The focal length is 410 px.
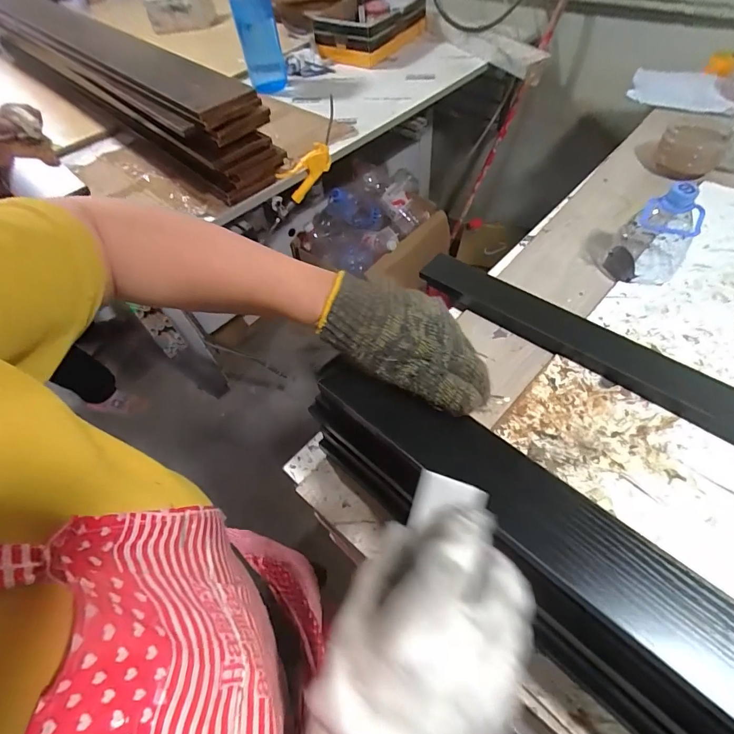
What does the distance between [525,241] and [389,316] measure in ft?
1.62

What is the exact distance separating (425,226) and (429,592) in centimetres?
137.6

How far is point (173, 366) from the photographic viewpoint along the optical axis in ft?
6.13

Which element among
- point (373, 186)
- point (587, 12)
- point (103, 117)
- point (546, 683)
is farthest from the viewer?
point (373, 186)

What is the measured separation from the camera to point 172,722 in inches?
7.00

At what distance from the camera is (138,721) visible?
17.1 centimetres

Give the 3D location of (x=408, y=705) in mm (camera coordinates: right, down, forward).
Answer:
(18, 145, 176)

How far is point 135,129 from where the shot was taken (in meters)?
1.08

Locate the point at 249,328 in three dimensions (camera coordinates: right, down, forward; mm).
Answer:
(-513, -169, 1787)

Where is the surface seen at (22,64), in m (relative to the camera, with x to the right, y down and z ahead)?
(-1.243, -1.092, 1.480)

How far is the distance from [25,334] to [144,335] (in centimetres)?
183.5

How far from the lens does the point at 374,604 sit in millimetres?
213

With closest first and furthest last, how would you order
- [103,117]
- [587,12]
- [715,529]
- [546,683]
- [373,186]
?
1. [546,683]
2. [715,529]
3. [587,12]
4. [103,117]
5. [373,186]

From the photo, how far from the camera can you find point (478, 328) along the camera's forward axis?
0.57 meters

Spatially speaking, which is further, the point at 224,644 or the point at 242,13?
the point at 242,13

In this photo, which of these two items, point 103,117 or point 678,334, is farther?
point 103,117

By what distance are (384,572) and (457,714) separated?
68mm

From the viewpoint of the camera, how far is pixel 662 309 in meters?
0.56

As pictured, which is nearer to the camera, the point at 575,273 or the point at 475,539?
the point at 475,539

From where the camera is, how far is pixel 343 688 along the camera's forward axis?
7.43 inches

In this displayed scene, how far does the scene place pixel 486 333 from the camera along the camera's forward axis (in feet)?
1.87

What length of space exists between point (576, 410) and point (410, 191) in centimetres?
129.5

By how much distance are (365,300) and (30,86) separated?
1859 mm
